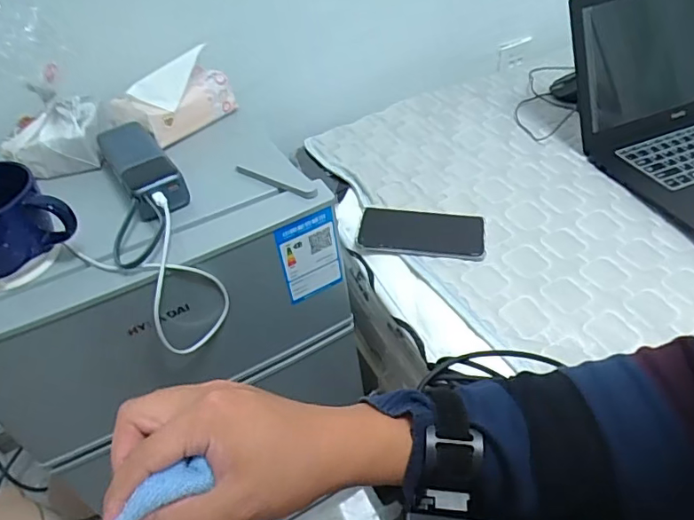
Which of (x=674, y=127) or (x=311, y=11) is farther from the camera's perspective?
(x=311, y=11)

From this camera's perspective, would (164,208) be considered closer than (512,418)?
No

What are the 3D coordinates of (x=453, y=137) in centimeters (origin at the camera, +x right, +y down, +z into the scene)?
(17.8, -20.6, 86.9)

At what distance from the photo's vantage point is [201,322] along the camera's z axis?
538 mm

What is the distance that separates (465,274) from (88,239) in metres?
0.481

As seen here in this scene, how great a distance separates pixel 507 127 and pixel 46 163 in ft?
2.243

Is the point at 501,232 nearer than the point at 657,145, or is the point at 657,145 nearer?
the point at 501,232

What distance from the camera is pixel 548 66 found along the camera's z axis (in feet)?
3.319

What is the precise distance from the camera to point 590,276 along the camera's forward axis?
0.630 meters

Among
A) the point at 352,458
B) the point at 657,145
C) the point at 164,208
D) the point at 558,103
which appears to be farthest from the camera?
the point at 558,103

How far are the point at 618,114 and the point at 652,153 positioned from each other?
0.260m

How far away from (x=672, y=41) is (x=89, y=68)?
102.6 centimetres

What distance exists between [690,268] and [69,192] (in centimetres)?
76.1

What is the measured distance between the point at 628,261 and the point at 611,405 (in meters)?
0.383

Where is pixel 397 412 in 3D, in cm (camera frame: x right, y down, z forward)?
(3.2, 9.6, 32.9)

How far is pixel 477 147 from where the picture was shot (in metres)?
0.841

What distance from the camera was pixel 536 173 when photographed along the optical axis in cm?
77.5

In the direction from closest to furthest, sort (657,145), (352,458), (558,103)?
(352,458) → (657,145) → (558,103)

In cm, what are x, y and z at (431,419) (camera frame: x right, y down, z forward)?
(5.3, 9.9, 32.4)

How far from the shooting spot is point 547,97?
36.81 inches

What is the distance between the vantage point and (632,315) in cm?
58.2

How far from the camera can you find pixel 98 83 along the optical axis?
37.44 inches

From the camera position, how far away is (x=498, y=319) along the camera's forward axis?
59.2 centimetres
